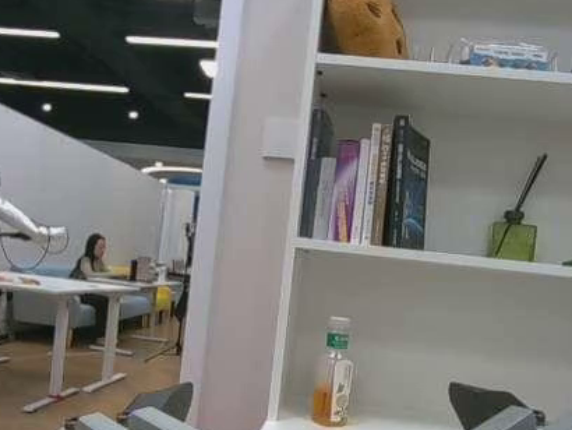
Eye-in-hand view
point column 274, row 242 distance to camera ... 124 cm
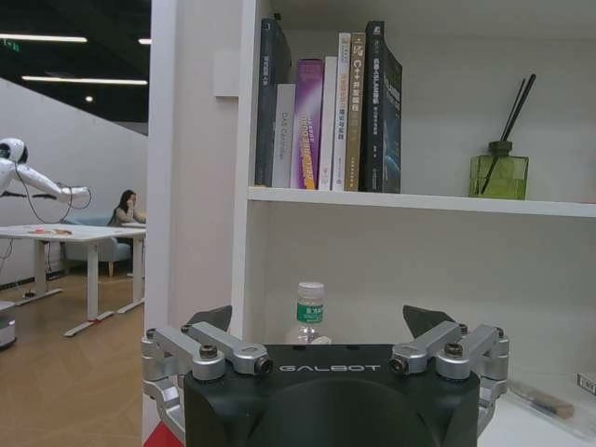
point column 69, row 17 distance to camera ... 495 cm
